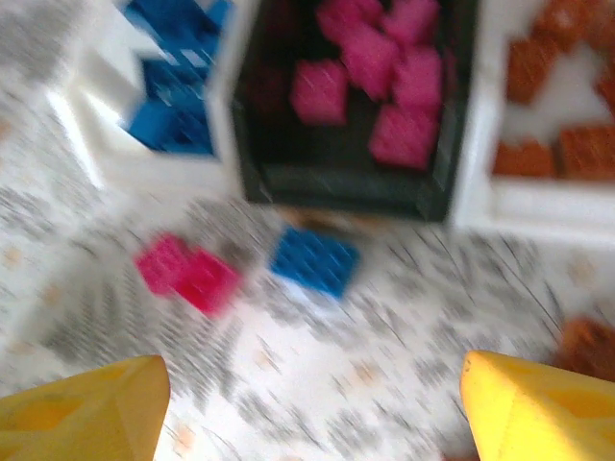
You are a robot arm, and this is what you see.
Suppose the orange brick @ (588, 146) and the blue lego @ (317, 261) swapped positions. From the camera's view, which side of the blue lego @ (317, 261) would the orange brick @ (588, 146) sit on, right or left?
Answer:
left
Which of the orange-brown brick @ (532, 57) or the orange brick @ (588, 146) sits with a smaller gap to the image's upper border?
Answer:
the orange-brown brick
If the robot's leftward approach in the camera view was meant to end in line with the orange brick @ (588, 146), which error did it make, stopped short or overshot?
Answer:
overshot
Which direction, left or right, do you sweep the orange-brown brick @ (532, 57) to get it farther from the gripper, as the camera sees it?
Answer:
right
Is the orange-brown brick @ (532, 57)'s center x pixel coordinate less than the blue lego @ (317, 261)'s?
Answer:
no
